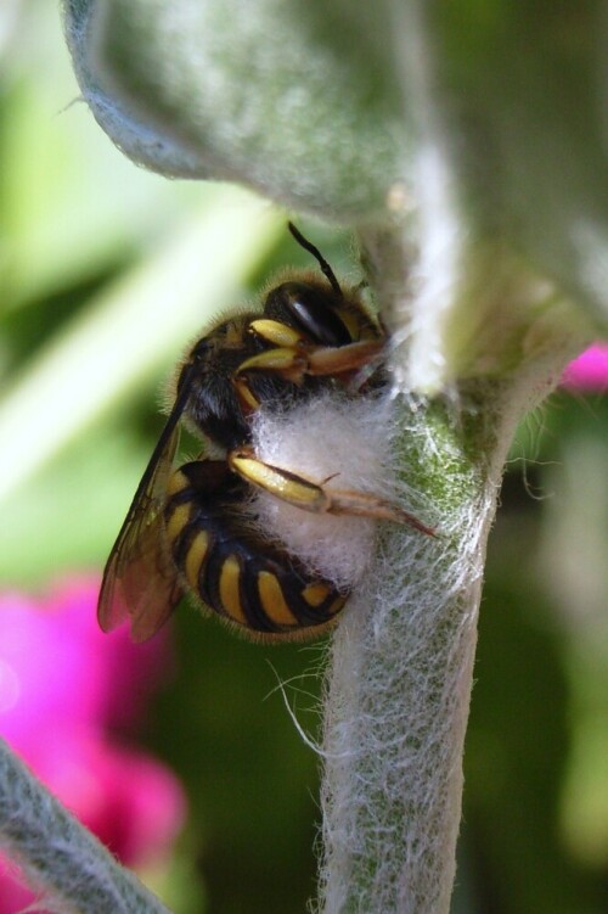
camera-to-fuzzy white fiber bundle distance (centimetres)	5.4
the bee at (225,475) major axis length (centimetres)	1.2
